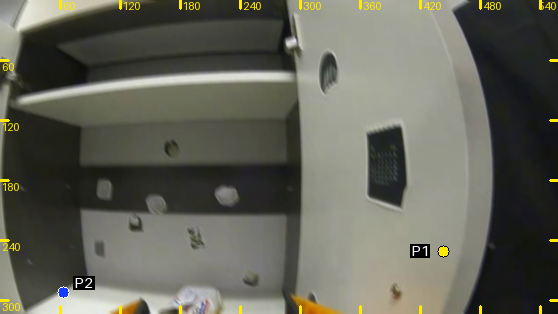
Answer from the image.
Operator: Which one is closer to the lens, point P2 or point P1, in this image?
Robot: Point P1, by the look of it.
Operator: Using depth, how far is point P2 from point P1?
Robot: I get 70.1 cm.
